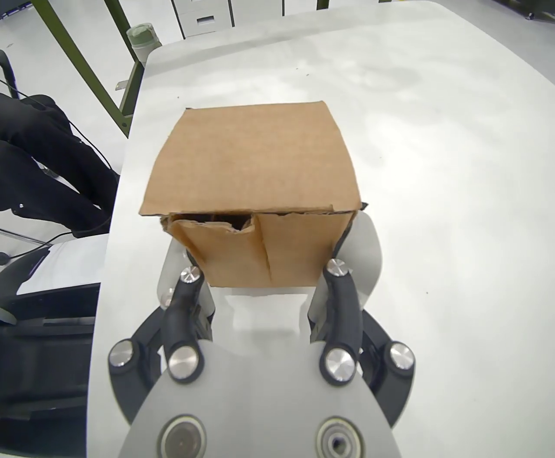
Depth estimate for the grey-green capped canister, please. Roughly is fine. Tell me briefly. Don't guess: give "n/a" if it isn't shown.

Its depth is about 56cm.

